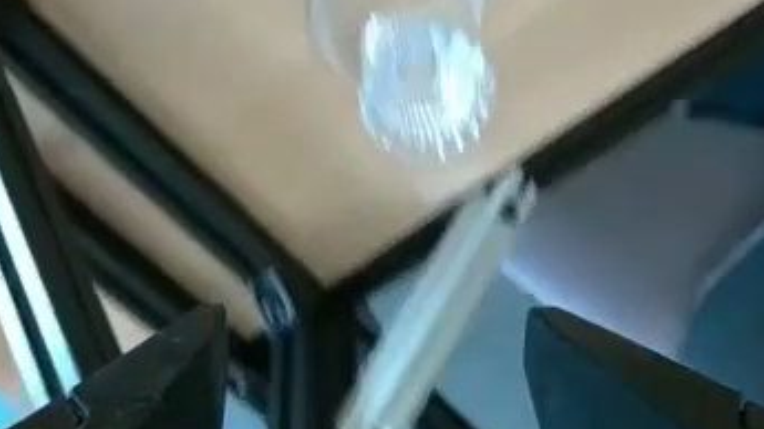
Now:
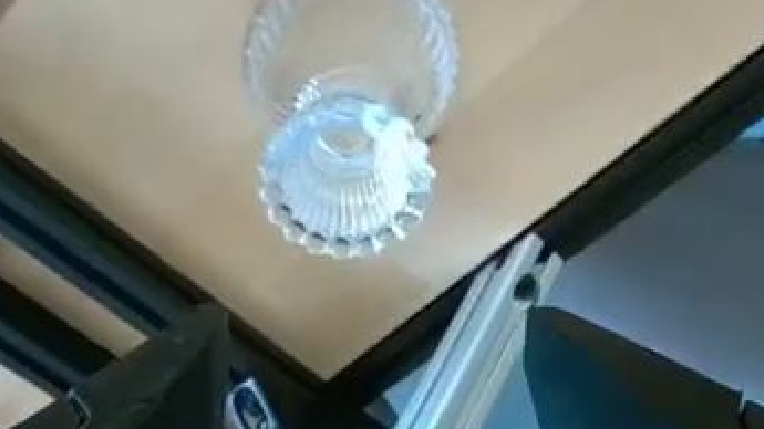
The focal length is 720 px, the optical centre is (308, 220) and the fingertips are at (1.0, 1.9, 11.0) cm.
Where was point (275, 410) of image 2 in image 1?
[293, 299]
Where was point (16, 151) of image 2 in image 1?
[89, 58]
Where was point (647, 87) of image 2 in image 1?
[624, 53]
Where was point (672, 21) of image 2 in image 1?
[651, 0]
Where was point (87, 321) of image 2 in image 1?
[130, 221]
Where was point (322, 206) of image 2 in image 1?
[405, 117]
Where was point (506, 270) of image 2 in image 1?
[492, 199]
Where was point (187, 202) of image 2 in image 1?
[233, 121]
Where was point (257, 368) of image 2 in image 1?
[280, 265]
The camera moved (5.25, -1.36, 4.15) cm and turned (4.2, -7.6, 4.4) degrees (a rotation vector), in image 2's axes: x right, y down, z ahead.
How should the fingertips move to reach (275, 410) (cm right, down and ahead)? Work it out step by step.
In image 1: (293, 299)
Lens distortion: small
With the camera's turn undone = (293, 299) rotated by (-4.2, 7.6, -4.4) degrees = (397, 351)
Disparity in x = 397 - 275 = 122 px
Pixels from centre = 397 - 308 = 89 px
Depth = (focal length * move right - pixels from centre * move ahead) / disparity = (720 * 5.25 - 89 * 4.15) / 122 = (3780 - 369.35) / 122 = 3410.65 / 122 = 28.0 cm
Right of the camera = (x - centre x) * depth / focal length = (275 - 308) * 28.0 / 720 = -1.3 cm
Down from the camera = (y - centre y) * depth / focal length = (410 - 220) * 28.0 / 720 = 7.4 cm
From the fingertips = (right, down, depth) - fingertips = (-1.3, 7.4, 28.0) - (1.0, 1.9, 11.0) = (-2.3, 5.5, 17.0) cm
If I closed now, would that point be between the fingertips? no
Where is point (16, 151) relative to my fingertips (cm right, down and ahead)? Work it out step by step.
In image 1: (89, 58)
Lens distortion: small
With the camera's turn undone = (89, 58) rotated by (-4.2, 7.6, -4.4) degrees = (183, 130)
Disparity in x = 183 - 16 = 167 px
Pixels from centre = 183 - 308 = -125 px
Depth = (focal length * move right - pixels from centre * move ahead) / disparity = (720 * 5.25 - (-125) * 4.15) / 167 = (3780 - (-518.75)) / 167 = 4298.75 / 167 = 25.7 cm
Right of the camera = (x - centre x) * depth / focal length = (16 - 308) * 25.7 / 720 = -10.4 cm
Down from the camera = (y - centre y) * depth / focal length = (151 - 220) * 25.7 / 720 = -2.5 cm
From the fingertips = (right, down, depth) - fingertips = (-10.4, -2.5, 25.7) - (1.0, 1.9, 11.0) = (-11.4, -4.4, 14.7) cm
If I closed now, would that point be between the fingertips? no
